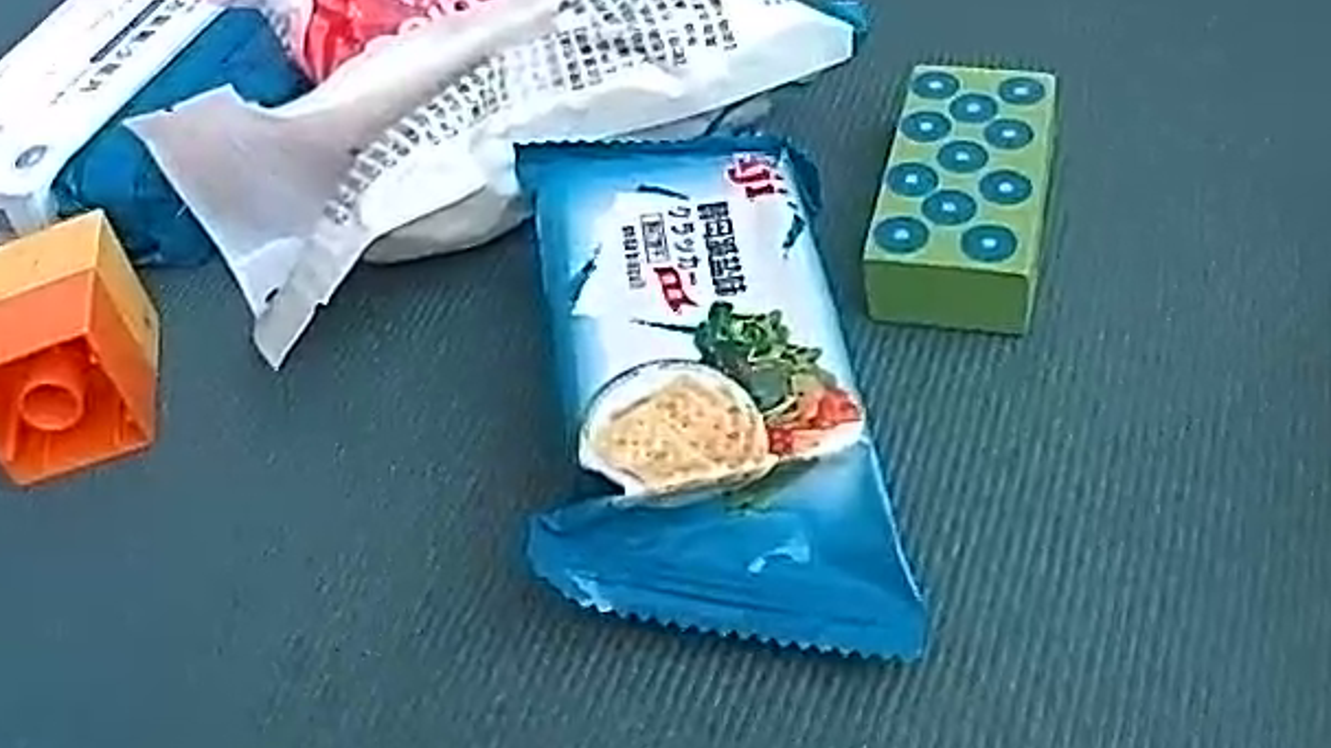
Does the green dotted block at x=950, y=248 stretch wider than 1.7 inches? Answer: No.
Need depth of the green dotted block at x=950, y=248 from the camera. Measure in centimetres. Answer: Close to 22.3 centimetres.
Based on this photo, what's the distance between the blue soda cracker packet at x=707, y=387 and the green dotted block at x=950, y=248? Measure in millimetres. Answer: Around 53 millimetres, point to point.
